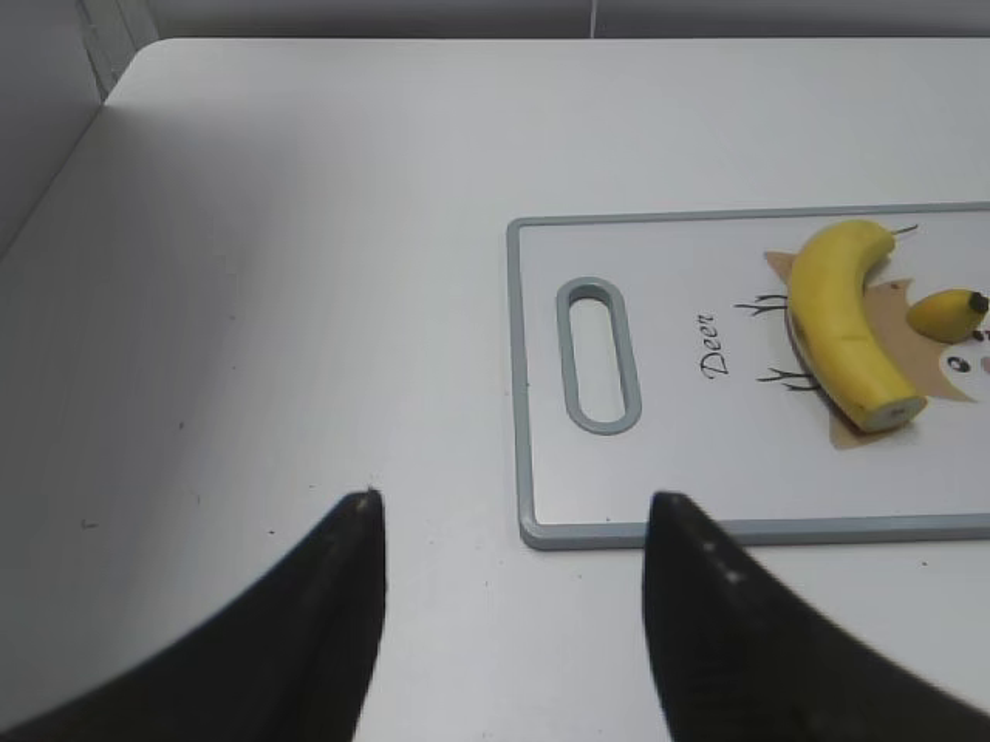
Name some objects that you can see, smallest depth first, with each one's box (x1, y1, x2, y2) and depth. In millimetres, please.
- yellow banana: [787, 220, 927, 431], 392 mm
- yellow banana: [906, 289, 990, 345], 410 mm

